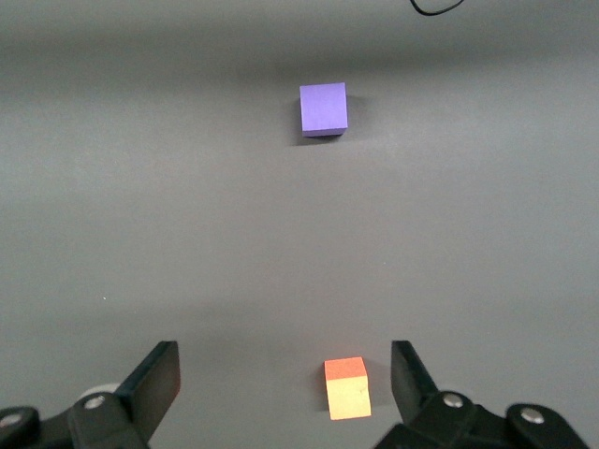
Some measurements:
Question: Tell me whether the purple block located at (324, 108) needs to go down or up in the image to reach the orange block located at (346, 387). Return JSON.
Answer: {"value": "down"}

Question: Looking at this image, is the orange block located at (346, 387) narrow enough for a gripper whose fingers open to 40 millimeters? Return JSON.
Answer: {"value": false}

